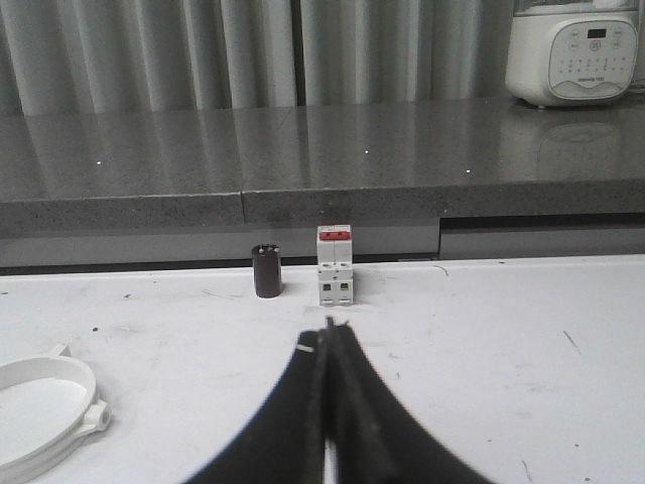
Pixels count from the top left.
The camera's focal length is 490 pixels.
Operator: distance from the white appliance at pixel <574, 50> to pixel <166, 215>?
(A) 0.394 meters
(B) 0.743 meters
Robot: B
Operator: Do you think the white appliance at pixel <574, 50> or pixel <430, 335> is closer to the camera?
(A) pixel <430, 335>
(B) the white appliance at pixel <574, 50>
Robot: A
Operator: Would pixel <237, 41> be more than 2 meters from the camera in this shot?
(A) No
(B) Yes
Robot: A
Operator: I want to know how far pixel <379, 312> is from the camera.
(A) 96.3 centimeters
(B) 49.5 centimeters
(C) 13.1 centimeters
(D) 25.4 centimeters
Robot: B
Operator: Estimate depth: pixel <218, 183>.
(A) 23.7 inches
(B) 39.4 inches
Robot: A
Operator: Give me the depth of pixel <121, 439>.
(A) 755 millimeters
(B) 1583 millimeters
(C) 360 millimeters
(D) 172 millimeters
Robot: C
